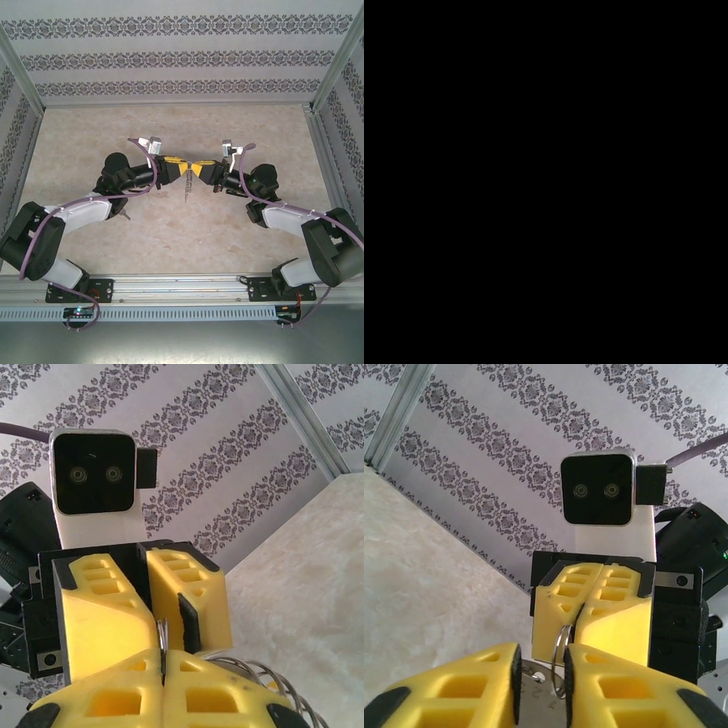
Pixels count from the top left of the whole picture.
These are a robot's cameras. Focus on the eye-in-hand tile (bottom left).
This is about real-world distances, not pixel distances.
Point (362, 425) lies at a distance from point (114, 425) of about 51 centimeters.
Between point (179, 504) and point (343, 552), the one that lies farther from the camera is point (179, 504).
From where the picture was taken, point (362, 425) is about 68 centimeters away.
